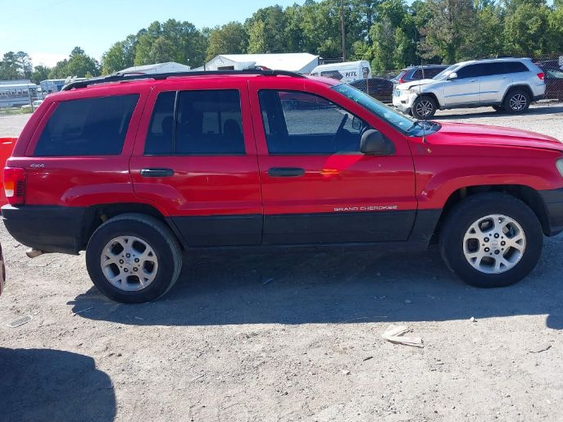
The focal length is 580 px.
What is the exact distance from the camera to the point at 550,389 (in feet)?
11.0

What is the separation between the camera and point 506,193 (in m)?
4.82

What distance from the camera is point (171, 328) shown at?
459 cm

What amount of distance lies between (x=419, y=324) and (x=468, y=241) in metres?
0.94

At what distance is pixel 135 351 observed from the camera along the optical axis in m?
4.23

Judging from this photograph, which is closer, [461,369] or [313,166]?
[461,369]

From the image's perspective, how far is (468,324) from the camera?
422cm

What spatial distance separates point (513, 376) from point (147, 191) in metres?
3.09

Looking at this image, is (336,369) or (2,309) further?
(2,309)

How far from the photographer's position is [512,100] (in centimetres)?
1868

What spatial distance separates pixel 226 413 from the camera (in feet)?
11.2

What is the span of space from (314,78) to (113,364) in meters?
2.86

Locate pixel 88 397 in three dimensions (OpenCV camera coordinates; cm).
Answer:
(-120, 116, 368)

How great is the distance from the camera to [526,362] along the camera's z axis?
3.66m

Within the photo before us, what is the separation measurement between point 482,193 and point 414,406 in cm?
212

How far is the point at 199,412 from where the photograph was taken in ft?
11.2

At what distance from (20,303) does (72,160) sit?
4.67 ft

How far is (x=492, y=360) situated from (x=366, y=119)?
6.94 feet

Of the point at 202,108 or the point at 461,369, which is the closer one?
the point at 461,369

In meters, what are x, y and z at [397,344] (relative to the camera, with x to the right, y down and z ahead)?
(0.80, 0.92, 4.03)

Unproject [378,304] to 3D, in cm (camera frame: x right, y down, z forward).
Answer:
(78, 75, 469)
